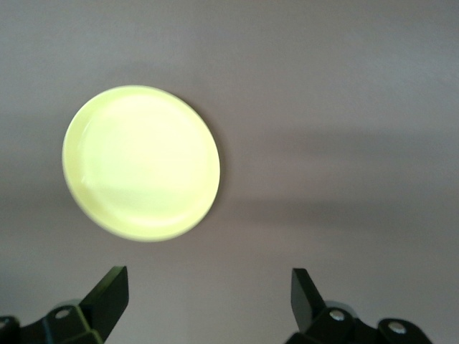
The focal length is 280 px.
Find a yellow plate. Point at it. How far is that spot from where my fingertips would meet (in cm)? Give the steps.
Where the fingertips would meet: pixel (213, 274), depth ~ 16.4 cm
Yellow plate: pixel (142, 162), depth ~ 33.5 cm
Forward = object depth - fingertip depth = 33.5 - 16.4 = 17.1 cm
Right of the fingertips ~ -9.7 cm
Down from the fingertips ~ -7.3 cm
Straight-line distance = sqrt(forward**2 + right**2 + down**2) = sqrt(17.1**2 + (-9.7)**2 + (-7.3)**2) = 21.0 cm
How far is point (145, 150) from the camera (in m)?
0.331
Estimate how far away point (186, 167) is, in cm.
33.3
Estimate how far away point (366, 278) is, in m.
0.364
